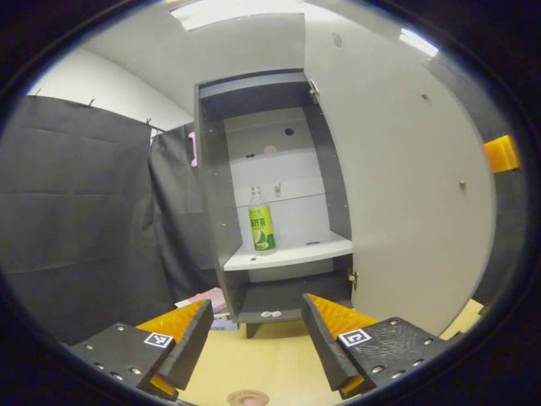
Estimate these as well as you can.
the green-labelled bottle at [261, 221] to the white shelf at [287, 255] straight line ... 0.131 m
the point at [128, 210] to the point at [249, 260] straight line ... 0.936 m
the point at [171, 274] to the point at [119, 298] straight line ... 0.449 m
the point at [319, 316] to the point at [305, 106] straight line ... 0.819 m
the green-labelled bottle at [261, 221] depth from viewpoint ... 0.506 m
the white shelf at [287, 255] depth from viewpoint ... 0.483 m
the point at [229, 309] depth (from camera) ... 0.441 m
